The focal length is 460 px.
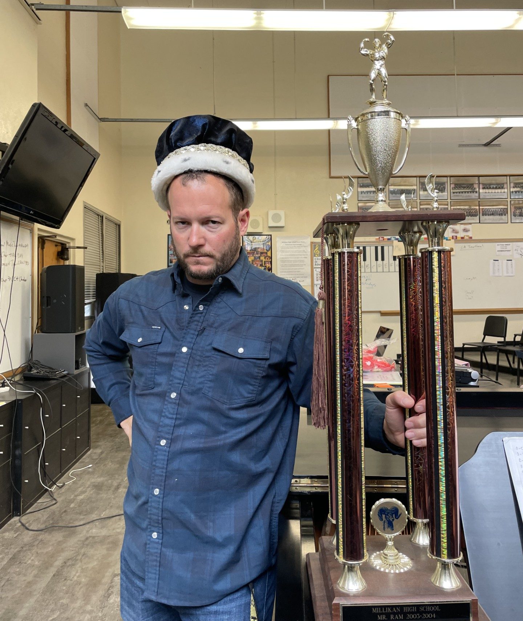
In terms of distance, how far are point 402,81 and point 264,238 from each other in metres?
3.09

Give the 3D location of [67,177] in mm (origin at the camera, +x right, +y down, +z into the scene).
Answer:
(-1554, -1065, 3658)

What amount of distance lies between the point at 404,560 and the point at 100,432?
4.36 m

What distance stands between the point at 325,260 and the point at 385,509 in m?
0.44

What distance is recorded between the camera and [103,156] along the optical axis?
583cm

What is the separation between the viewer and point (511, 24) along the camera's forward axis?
317cm

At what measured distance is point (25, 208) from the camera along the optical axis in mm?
3186

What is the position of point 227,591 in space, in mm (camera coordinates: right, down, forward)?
(-63, 529, 857)

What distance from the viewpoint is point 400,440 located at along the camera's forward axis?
0.81 m

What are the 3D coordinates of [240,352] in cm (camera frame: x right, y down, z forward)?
(-4, 8, 91)

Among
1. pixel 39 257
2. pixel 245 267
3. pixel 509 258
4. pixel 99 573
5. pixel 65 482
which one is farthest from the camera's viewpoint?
pixel 509 258

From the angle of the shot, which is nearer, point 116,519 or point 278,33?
point 116,519

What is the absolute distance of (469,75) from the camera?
666 centimetres

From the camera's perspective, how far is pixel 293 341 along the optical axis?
36.8 inches

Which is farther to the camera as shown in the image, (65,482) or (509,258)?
(509,258)

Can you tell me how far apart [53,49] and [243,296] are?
465cm

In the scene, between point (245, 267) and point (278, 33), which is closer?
point (245, 267)

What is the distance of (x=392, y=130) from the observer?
844 millimetres

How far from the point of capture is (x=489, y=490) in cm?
94

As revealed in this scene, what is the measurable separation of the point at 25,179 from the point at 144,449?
9.18ft

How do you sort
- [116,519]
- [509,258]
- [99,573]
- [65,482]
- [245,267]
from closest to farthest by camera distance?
[245,267], [99,573], [116,519], [65,482], [509,258]

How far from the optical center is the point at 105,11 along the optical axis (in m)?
3.67

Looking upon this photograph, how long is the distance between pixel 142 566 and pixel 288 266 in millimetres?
5902
